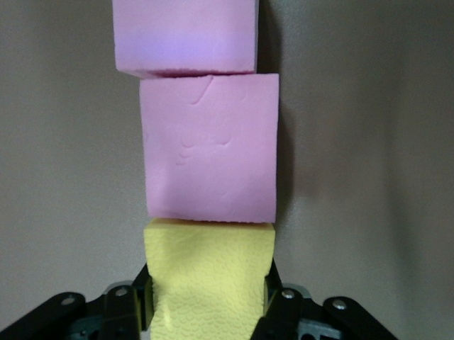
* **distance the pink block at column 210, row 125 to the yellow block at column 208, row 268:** 6.5 centimetres.
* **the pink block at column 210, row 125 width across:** 5.8 centimetres.
